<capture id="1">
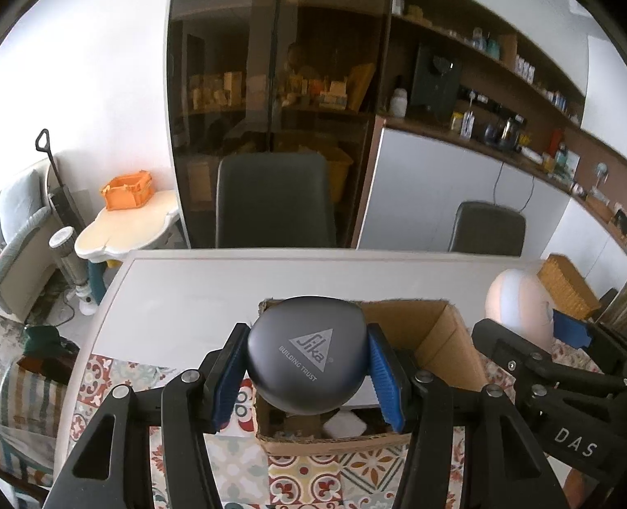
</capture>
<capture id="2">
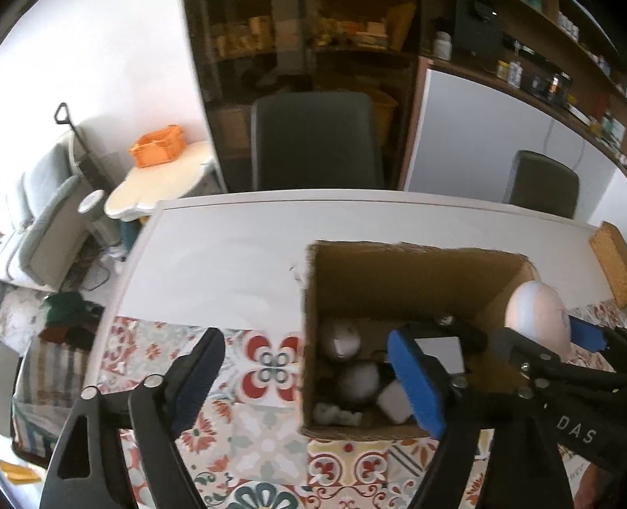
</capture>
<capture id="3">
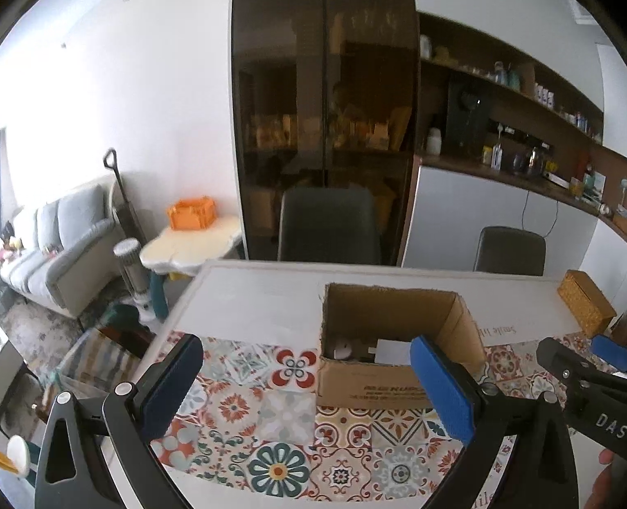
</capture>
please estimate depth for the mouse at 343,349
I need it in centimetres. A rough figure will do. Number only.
43
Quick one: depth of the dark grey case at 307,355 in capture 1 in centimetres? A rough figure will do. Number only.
9
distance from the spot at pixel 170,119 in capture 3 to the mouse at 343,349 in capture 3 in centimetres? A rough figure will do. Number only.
174
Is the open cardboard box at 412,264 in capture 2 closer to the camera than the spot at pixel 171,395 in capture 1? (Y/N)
N
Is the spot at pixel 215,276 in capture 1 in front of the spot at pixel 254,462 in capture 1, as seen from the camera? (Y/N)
N
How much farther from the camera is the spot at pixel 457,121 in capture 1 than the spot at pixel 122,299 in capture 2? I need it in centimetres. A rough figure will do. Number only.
71
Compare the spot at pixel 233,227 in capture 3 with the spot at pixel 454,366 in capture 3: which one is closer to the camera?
spot at pixel 454,366 in capture 3
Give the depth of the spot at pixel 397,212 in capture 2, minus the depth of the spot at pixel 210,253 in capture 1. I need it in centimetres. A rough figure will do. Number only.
-8
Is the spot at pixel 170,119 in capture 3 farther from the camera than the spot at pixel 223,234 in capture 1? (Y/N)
Y
